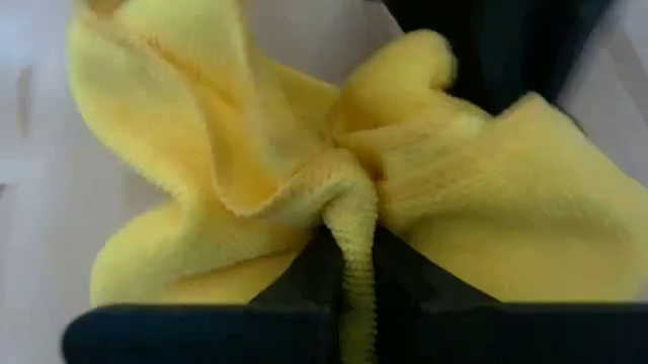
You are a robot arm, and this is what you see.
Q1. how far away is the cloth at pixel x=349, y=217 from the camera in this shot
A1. 9.3 centimeters

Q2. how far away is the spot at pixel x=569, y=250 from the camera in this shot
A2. 10.3 centimeters

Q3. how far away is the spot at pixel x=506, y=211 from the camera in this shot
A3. 10.1 centimeters

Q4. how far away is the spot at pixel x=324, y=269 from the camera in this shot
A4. 7.1 centimeters

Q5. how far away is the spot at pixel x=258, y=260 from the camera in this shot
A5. 10.6 centimeters

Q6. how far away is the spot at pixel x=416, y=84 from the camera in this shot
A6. 11.2 centimeters

